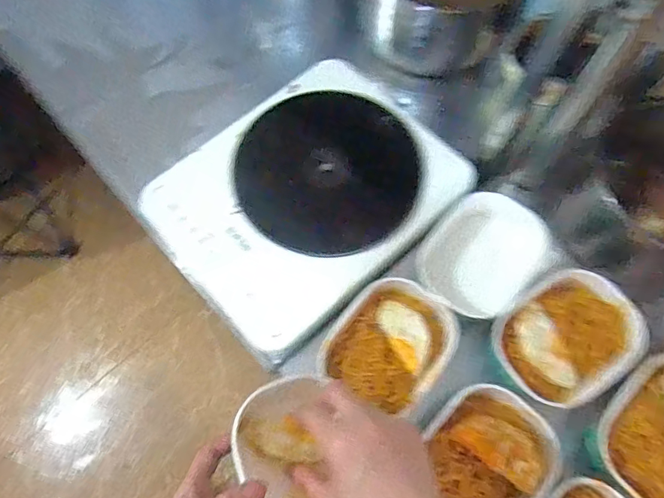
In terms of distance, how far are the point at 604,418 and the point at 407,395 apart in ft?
0.560

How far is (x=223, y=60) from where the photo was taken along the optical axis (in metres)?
0.698

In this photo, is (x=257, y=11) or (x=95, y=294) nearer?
(x=257, y=11)

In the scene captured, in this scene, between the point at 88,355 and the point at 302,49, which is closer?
the point at 302,49

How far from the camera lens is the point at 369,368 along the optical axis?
0.457 meters

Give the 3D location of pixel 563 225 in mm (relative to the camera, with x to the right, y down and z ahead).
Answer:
(258, -27, 550)

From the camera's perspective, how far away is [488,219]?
0.525 m

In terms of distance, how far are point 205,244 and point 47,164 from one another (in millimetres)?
1094

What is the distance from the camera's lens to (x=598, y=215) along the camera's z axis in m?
0.524

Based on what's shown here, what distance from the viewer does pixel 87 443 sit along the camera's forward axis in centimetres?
112.0

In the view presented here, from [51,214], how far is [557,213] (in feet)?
4.434

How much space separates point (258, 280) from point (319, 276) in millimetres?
64

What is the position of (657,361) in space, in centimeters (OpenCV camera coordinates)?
(29.8, 10.3, 45.6)

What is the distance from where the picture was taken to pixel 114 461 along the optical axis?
1.103m

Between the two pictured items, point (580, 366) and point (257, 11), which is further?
point (257, 11)

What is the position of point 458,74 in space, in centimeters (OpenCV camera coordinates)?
(17.1, -23.7, 65.7)

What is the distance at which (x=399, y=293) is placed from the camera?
0.475 m

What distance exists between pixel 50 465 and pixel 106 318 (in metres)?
0.369

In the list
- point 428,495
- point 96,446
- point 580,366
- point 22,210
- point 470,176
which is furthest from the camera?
point 22,210

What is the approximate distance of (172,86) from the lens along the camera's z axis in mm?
655

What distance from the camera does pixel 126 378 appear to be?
45.74 inches

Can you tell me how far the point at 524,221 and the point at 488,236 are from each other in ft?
0.126

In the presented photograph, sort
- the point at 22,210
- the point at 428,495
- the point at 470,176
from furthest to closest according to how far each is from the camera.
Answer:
the point at 22,210 → the point at 470,176 → the point at 428,495
